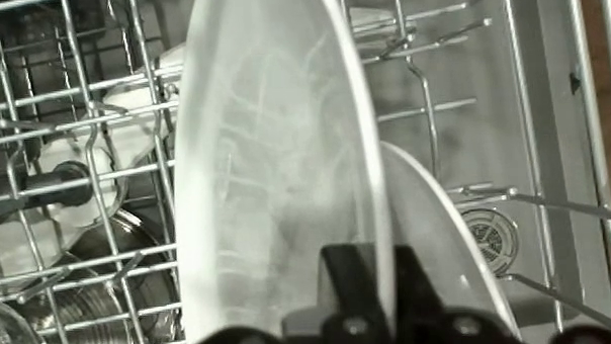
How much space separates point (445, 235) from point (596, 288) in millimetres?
620

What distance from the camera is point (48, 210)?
0.462m

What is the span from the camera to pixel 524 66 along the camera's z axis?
83.7 centimetres

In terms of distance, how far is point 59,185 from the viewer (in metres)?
0.419

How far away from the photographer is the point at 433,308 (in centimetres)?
13.9

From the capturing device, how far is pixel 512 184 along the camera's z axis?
84.9 cm

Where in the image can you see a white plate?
(265, 124)

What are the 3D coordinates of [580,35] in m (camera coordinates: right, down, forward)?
(0.117, -0.058, 0.337)

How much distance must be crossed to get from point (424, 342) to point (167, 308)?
338 millimetres

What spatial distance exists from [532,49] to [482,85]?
0.205 feet

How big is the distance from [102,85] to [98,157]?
4.5cm

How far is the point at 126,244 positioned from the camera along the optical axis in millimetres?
464

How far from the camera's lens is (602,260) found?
0.841m

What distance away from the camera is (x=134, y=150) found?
18.43 inches

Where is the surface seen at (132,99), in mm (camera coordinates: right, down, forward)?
(-111, -46, 469)
